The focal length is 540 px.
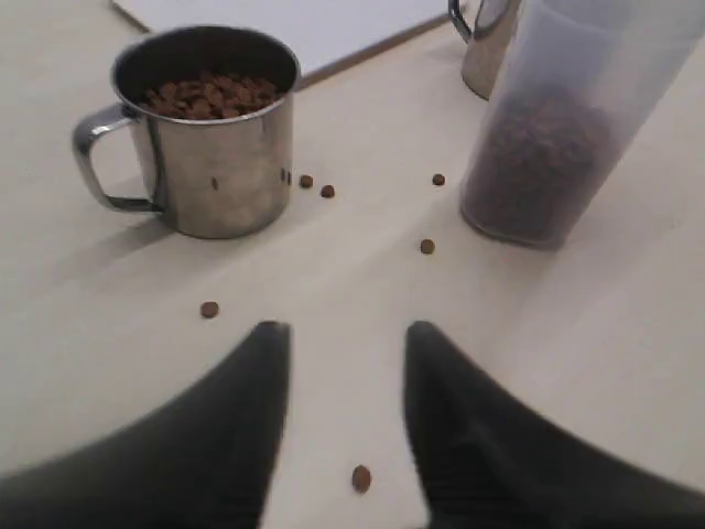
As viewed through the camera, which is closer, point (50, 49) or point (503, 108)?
point (503, 108)

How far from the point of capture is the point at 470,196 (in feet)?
0.947

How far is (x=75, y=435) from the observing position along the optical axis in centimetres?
20.7

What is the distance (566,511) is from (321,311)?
204 mm

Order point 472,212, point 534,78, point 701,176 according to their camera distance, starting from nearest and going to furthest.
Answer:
point 534,78
point 472,212
point 701,176

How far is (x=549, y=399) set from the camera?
234 mm

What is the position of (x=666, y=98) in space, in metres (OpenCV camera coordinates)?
(0.229, -0.103, 0.398)

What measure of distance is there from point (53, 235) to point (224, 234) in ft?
0.271

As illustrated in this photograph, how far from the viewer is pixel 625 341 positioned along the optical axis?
0.256m

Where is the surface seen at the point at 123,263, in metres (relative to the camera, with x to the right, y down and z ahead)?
(-0.109, 0.011, 0.262)

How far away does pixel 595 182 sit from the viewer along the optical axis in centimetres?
25.3

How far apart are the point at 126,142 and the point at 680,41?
0.916 ft

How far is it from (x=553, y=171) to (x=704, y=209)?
0.450 ft

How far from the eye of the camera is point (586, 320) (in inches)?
10.35

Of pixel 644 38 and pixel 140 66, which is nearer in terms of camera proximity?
pixel 644 38

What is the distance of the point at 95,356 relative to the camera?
0.229 meters

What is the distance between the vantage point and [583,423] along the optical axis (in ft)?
0.748

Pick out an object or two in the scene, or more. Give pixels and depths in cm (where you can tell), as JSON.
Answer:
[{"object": "full mug", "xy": [209, 127], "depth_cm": 22.4}, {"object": "loose pellet", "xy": [362, 477]}]
